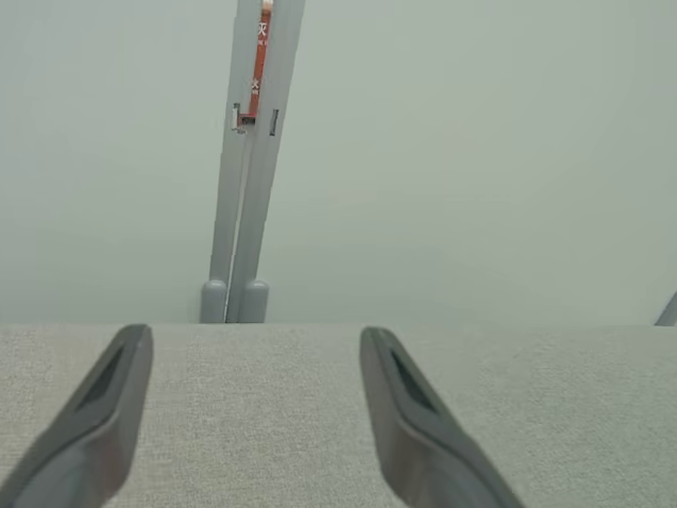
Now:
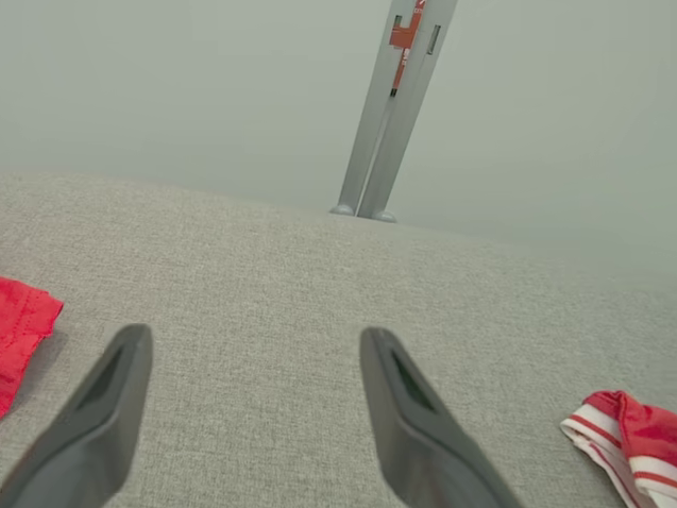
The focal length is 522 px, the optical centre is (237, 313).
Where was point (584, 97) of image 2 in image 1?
[416, 157]
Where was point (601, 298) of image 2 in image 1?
[449, 391]
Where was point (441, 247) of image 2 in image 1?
[301, 359]
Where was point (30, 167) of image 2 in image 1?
out of view
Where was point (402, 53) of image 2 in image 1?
[246, 131]
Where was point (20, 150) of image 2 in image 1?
out of view
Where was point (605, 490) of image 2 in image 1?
out of view
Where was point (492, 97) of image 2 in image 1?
[336, 166]
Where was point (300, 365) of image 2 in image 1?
out of view
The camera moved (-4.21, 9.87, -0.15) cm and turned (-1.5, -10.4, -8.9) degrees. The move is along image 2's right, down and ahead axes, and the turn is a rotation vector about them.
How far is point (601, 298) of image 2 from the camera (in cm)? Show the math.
In image 1: (449, 391)
Lens distortion: small
Without the rotation = (449, 391) rotated by (1.5, 10.4, 8.9) degrees = (552, 426)
Shift in y = 426 − 298 = 128 px
Pixels from centre = 426 − 313 = 113 px
Depth = (focal length × move down − pixels from centre × move ahead) ÷ shift = (522 × 9.87 − 113 × (-0.15)) ÷ 128 = (5152.14 − (-16.95)) ÷ 128 = 5169.09 ÷ 128 = 40.4 cm
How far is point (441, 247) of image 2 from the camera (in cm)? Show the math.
In image 1: (301, 359)
Lens distortion: small
Without the rotation = (301, 359) rotated by (1.5, 10.4, 8.9) degrees = (393, 364)
Shift in y = 364 − 247 = 117 px
Pixels from centre = 364 − 313 = 51 px
Depth = (focal length × move down − pixels from centre × move ahead) ÷ shift = (522 × 9.87 − 51 × (-0.15)) ÷ 117 = (5152.14 − (-7.65)) ÷ 117 = 5159.79 ÷ 117 = 44.1 cm
